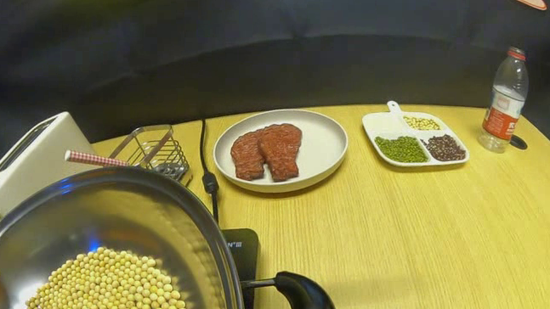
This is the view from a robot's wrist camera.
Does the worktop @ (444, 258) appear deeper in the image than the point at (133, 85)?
nope
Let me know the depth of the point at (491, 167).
35.9 centimetres
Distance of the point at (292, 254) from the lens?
29.2 centimetres
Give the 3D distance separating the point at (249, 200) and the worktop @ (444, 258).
27.2 centimetres
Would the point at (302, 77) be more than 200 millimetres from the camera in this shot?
yep
